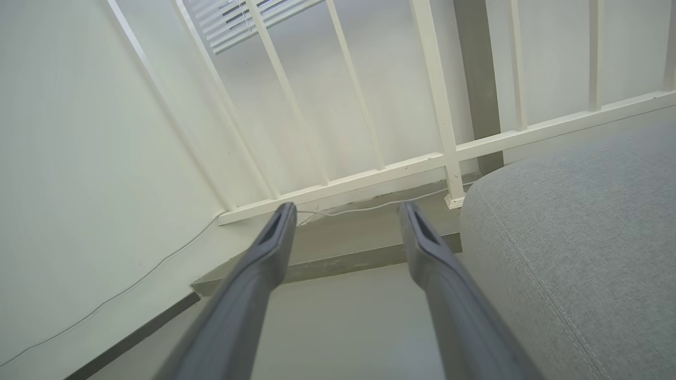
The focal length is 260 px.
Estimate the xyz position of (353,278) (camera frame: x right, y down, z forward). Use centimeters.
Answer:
(4.8, 28.0, 80.3)

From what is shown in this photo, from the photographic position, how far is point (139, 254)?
0.851m

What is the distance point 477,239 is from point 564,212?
0.126 m

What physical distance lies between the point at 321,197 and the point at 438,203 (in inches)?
15.61

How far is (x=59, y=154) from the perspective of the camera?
0.691 metres

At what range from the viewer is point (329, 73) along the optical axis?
923 mm

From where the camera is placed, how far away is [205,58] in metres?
0.733

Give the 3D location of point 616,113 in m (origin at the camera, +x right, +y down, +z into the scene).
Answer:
(0.725, -0.198, 0.631)

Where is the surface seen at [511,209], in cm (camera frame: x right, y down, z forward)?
(23.7, 2.8, 34.7)

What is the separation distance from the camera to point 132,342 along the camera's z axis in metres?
0.875

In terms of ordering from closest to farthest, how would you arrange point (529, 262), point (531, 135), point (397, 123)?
point (529, 262) → point (531, 135) → point (397, 123)

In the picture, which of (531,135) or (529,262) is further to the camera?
(531,135)

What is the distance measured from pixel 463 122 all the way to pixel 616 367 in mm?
914

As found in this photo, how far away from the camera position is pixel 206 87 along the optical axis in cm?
89.1

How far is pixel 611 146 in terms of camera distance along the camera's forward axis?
346mm

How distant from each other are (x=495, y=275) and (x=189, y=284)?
1.024m

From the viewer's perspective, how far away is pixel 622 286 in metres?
0.198

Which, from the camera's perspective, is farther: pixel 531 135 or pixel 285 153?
pixel 285 153

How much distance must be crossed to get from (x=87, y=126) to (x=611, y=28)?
1.445 meters

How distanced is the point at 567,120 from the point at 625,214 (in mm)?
573

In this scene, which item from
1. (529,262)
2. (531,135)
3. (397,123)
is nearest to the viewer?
(529,262)

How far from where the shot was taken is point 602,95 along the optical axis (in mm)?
632
